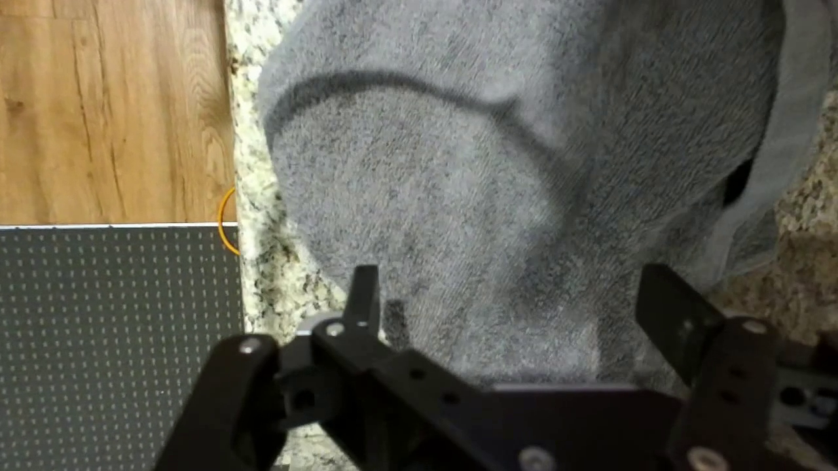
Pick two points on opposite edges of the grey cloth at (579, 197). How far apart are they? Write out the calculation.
True span: about 23.1 cm
Endpoints: (281, 197), (781, 197)
Span in pixels = 781 - 281 = 500 px
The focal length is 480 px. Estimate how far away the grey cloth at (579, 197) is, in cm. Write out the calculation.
Distance from the camera = focal length * true span / span in pixels = 480 * 23.1 / 500 = 22.2 cm
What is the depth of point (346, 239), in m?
0.218
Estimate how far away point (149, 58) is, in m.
1.019
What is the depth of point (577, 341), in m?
0.231
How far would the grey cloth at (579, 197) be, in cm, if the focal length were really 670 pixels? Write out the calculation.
Distance from the camera = focal length * true span / span in pixels = 670 * 23.1 / 500 = 31.0 cm
